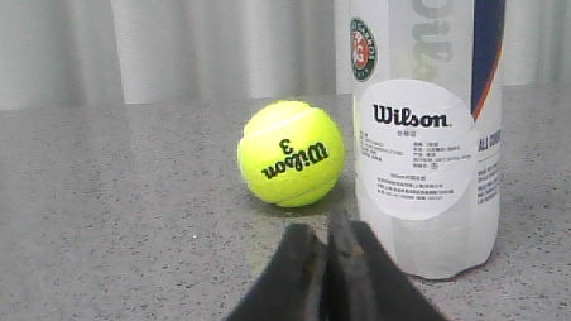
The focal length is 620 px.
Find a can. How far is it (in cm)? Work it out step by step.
Position in the image: (425, 61)
Edge pixels: (349, 63), (499, 63)
Span in the image = 499 − 349 = 150 px
Actual span ≈ 7.1 cm
Depth = focal length × actual span / span in the image = 620 × 7.1 / 150 = 29.3 cm
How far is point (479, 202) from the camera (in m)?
0.302
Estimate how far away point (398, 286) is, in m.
0.092
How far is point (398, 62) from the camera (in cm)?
28.0
